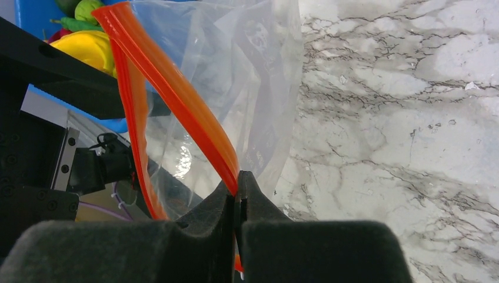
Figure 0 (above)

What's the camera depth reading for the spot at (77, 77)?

roughly 142 mm

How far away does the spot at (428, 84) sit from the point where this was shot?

roughly 266 mm

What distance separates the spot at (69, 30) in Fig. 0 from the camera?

roughly 493 mm

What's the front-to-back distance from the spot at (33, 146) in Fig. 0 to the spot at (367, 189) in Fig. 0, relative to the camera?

roughly 148 mm

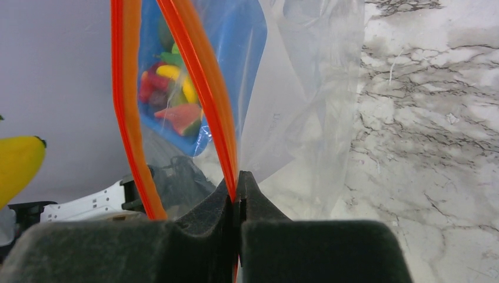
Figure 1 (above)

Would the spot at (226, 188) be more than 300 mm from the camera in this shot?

no

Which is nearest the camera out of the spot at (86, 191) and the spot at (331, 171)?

the spot at (331, 171)

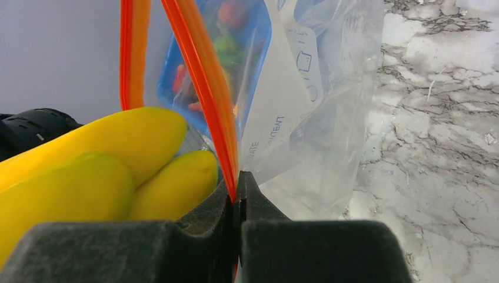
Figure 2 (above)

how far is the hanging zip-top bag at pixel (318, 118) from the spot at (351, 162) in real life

roughly 93 mm

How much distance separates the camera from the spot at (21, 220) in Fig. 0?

roughly 141 mm

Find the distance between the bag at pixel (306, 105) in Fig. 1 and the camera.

roughly 373 mm

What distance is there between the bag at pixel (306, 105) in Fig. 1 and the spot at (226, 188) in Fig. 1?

roughly 287 mm

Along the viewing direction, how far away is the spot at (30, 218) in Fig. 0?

roughly 145 mm

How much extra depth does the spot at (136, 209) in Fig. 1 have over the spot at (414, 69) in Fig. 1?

roughly 197 mm

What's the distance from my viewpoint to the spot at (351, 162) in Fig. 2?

roughly 359 mm

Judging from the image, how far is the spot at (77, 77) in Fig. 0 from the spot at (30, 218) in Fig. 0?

roughly 86 mm

